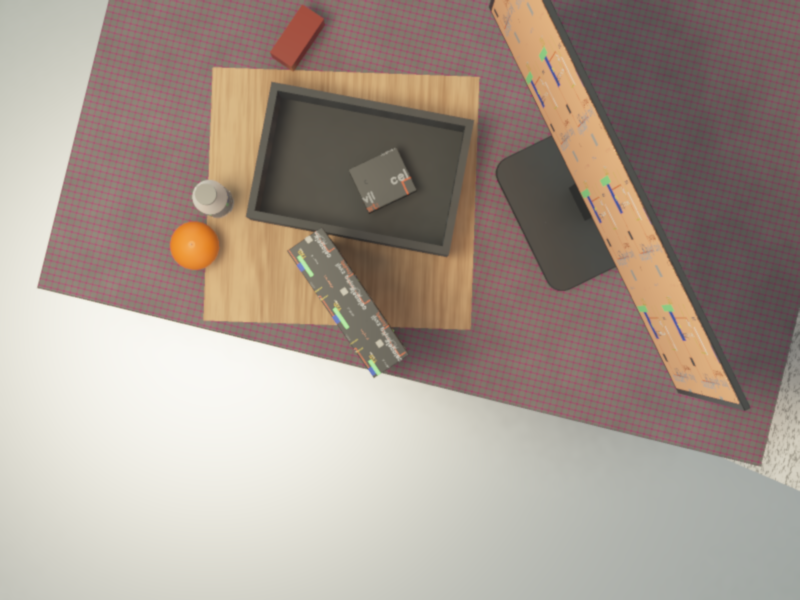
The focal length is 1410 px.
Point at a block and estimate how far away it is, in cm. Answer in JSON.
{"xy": [297, 38], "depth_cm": 208.0}
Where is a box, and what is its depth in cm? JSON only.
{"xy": [382, 180], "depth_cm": 209.3}
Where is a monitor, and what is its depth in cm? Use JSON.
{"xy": [602, 198], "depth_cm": 183.0}
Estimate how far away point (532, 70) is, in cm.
188.2
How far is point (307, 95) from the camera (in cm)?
205.0
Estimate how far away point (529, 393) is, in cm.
212.2
